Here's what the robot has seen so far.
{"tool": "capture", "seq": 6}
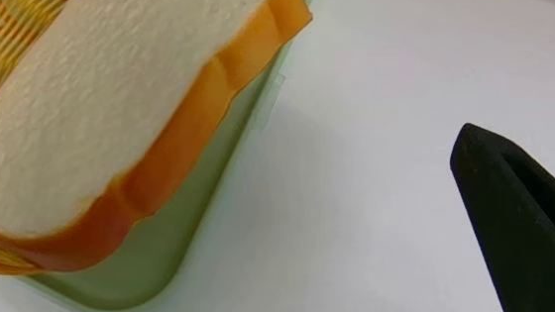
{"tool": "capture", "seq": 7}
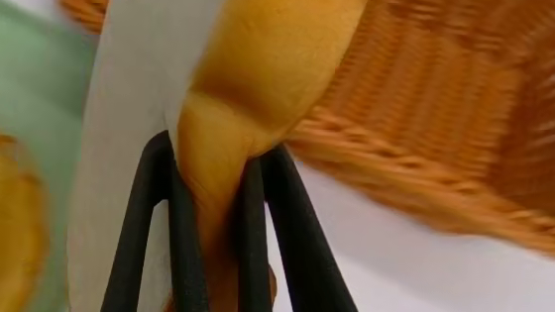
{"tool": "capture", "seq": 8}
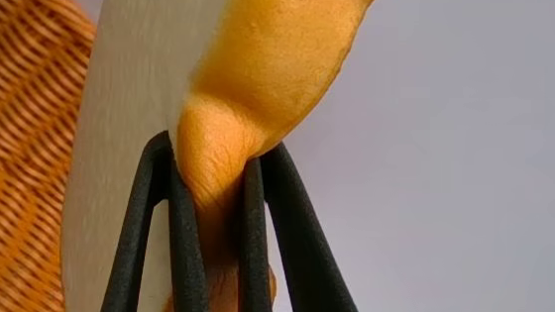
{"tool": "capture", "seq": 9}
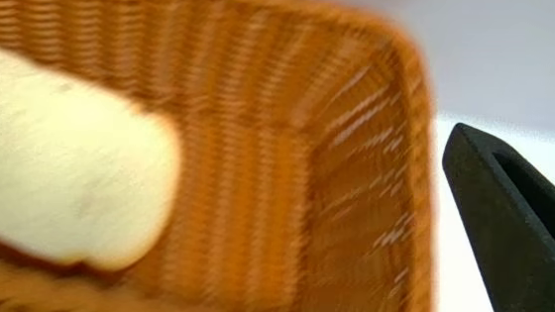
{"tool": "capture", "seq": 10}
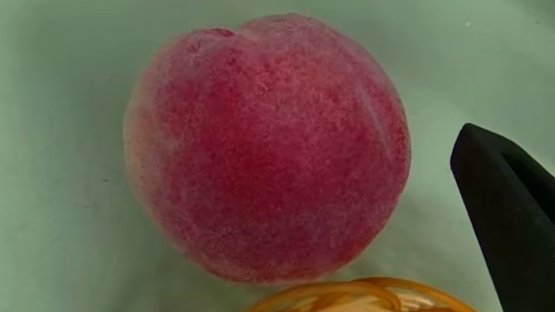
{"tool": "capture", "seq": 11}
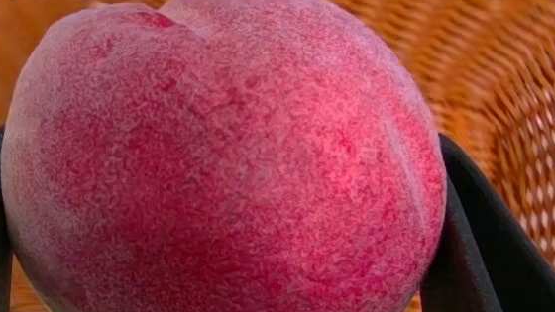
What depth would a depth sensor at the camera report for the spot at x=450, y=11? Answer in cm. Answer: 31.4 centimeters
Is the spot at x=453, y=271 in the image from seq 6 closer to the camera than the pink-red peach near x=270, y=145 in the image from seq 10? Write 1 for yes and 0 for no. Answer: 0
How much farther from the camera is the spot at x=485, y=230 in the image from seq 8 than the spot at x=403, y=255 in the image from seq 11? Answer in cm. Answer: 25.9 centimeters
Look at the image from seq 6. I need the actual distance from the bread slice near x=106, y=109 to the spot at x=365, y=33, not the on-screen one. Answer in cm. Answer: 15.0 centimeters
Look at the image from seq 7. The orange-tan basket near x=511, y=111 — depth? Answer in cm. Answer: 42.7 centimeters
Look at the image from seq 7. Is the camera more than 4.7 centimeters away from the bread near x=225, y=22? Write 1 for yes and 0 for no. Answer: 1
